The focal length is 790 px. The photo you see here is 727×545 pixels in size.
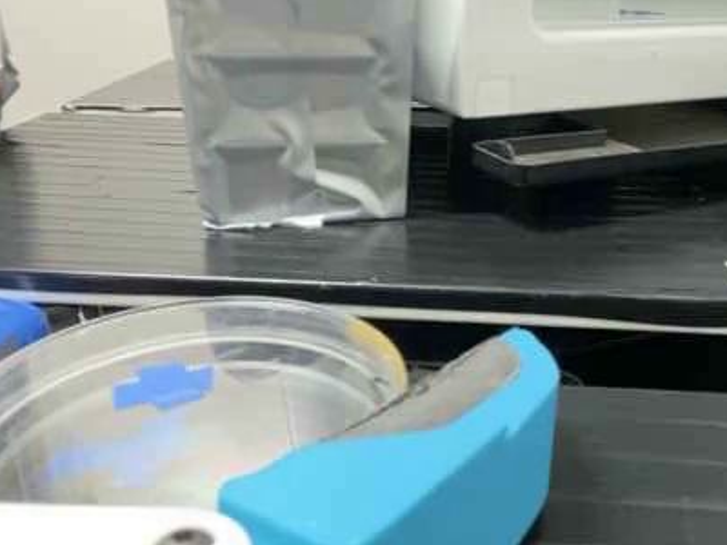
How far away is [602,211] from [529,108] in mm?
56

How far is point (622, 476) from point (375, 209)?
19.6 cm

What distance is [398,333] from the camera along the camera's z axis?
11.27 inches

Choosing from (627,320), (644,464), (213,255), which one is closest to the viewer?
(644,464)

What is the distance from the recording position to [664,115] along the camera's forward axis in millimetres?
406

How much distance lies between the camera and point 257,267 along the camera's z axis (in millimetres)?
303

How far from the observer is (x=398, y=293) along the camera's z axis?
0.925ft

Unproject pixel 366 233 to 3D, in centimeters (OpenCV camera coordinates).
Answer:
(0.1, -1.6, 33.0)

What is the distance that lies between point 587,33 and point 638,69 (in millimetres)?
34

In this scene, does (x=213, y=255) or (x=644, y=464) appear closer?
(x=644, y=464)

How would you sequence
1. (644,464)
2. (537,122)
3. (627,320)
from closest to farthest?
(644,464) → (627,320) → (537,122)

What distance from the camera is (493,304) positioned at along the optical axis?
27.5 cm

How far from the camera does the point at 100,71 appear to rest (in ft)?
3.051

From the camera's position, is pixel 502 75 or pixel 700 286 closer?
pixel 700 286

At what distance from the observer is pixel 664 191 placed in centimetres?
36.3

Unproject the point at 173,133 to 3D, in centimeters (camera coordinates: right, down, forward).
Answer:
(-11.6, -8.6, 50.0)

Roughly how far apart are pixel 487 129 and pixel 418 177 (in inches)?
1.88

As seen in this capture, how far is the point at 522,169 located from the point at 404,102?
0.057 meters

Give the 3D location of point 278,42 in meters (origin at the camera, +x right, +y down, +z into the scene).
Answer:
(-0.033, -0.090, 0.314)

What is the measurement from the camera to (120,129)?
508 millimetres

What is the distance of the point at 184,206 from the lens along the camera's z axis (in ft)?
1.216

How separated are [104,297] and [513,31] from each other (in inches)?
7.69

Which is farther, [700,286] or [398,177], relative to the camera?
[398,177]
